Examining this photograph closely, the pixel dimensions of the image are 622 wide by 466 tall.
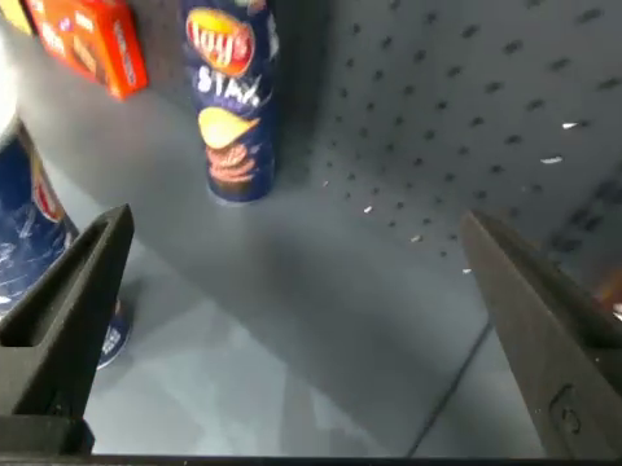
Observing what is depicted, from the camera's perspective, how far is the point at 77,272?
88 millimetres

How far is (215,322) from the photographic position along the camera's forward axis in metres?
0.341

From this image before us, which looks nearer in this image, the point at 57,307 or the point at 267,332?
the point at 57,307

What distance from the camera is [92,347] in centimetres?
8.8

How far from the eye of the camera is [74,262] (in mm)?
90

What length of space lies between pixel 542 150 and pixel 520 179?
0.025 m

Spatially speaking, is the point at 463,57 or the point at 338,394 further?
the point at 338,394

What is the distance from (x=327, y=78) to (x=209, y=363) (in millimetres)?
241

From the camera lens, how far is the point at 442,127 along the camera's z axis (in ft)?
0.994

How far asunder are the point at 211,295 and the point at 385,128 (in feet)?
0.641

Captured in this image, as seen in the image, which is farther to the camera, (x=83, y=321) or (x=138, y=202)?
(x=138, y=202)

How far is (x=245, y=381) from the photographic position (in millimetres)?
316

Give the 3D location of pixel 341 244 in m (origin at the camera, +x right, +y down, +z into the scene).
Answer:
(0.026, 0.010, 0.387)

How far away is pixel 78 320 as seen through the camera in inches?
3.15

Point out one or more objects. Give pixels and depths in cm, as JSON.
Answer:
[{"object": "back can", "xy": [232, 104], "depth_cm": 31.0}]

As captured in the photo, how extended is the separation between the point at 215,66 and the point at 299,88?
0.310ft

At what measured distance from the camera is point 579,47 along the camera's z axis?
228 millimetres

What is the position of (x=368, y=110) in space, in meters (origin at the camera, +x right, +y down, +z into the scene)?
(0.043, -0.094, 0.332)
